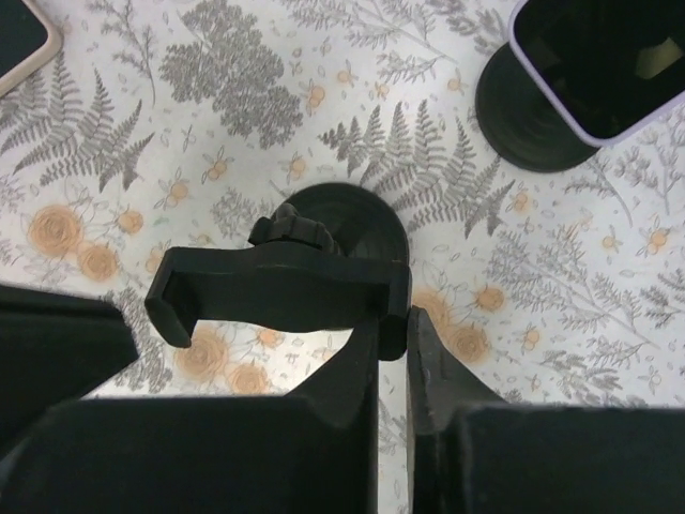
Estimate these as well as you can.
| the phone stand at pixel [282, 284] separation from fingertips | 4 centimeters |
